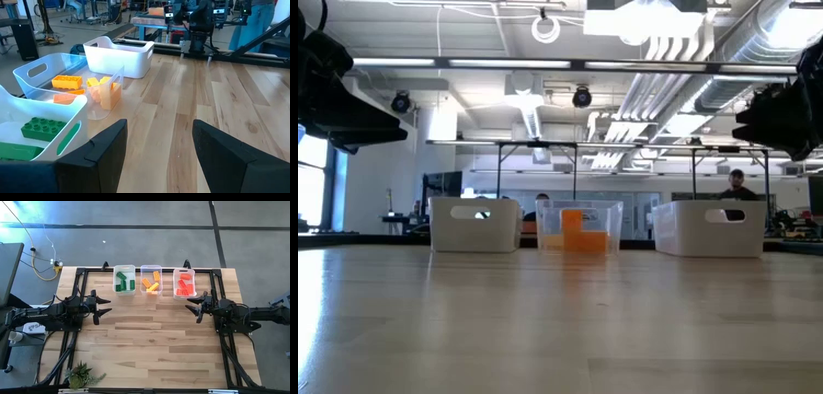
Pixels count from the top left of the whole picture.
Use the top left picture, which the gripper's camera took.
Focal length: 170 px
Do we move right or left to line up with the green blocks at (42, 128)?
Relative to the gripper, the green blocks at (42, 128) is on the left.
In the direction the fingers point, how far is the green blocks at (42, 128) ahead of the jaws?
The remaining forward travel before the fingers are even with the green blocks at (42, 128) is 15.2cm.
